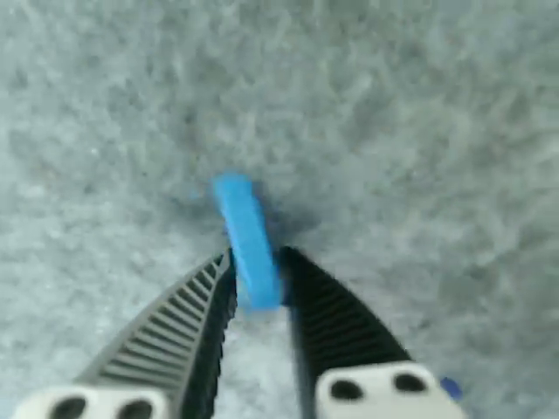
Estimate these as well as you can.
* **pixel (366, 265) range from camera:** 12.2 cm.
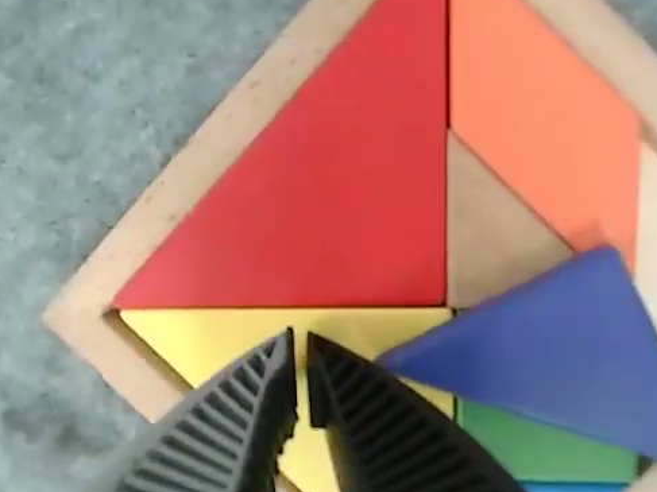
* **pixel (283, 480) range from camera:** 13.1 cm.
